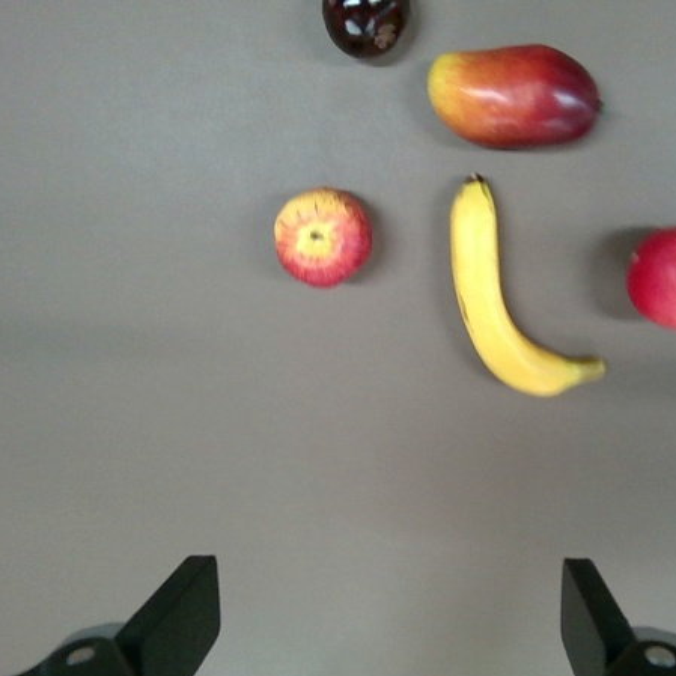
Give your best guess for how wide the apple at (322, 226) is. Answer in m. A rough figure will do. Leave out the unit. 0.07
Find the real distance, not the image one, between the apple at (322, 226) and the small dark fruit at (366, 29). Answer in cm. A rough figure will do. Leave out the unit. 14
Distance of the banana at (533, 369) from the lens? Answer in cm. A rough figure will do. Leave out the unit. 47
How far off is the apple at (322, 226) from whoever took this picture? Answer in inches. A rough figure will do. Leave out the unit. 16
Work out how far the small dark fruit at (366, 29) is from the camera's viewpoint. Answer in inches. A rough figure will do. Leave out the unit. 15
